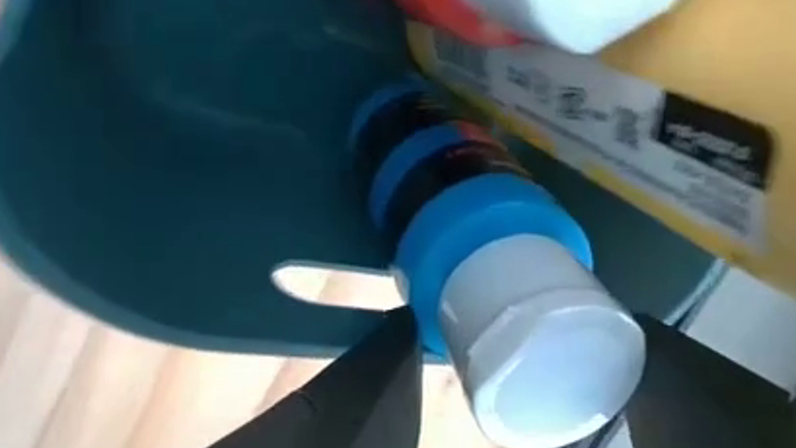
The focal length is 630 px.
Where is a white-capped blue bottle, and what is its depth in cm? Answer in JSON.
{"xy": [522, 318], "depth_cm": 8.3}
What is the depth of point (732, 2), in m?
0.08
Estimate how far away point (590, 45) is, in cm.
8.6
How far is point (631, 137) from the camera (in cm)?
10.0
